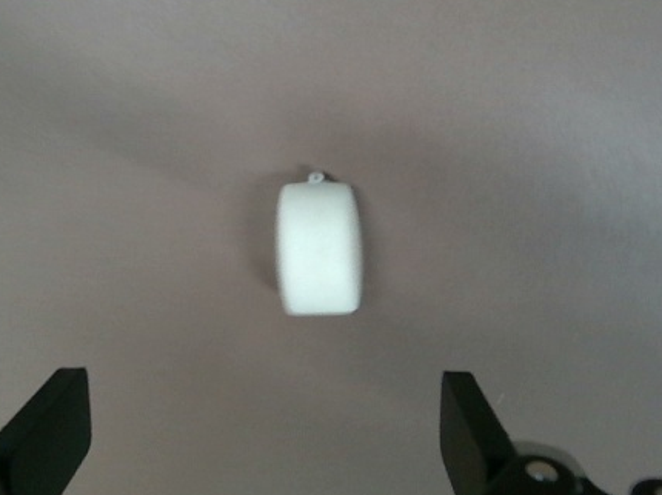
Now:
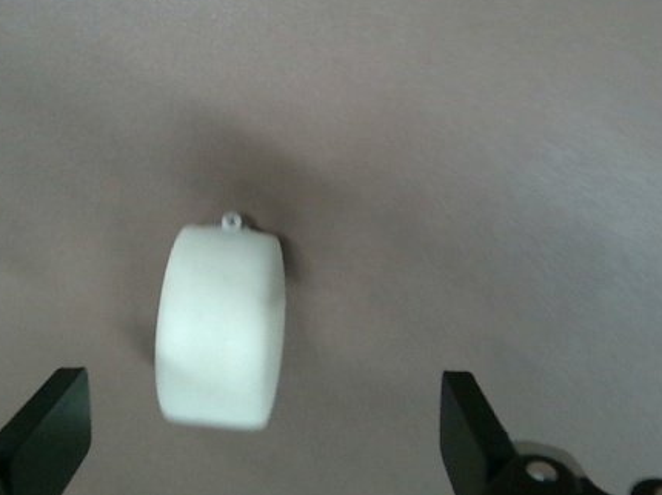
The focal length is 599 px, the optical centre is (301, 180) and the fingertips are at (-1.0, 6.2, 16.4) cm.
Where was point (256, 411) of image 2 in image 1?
[350, 304]
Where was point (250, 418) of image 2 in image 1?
[346, 310]
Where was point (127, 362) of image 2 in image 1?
[254, 286]
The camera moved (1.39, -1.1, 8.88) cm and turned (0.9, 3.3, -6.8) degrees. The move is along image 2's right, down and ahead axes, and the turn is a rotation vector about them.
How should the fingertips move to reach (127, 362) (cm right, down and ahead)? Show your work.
In image 1: (254, 286)
Lens distortion: small
Without the rotation = (254, 286) rotated by (-0.9, -3.3, 6.8) degrees = (206, 288)
Parallax in x = 206 − 127 = 79 px
Pixels from centre = 206 − 301 = -95 px
Depth = (focal length × move right − pixels from centre × move ahead) / parallax = (599 × 1.39 − (-95) × 8.88) / 79 = (832.61 − (-843.6)) / 79 = 1676.21 / 79 = 21.2 cm
Right of the camera = (x − centre x) × depth / focal length = (127 − 301) × 21.2 / 599 = -6.2 cm
Down from the camera = (y − centre y) × depth / focal length = (362 − 180) × 21.2 / 599 = 6.4 cm
Offset = (right, down, depth) − fingertips = (-6.2, 6.4, 21.2) − (-1.0, 6.2, 16.4) = (-5.2, 0.2, 4.8) cm
Between the fingers? no
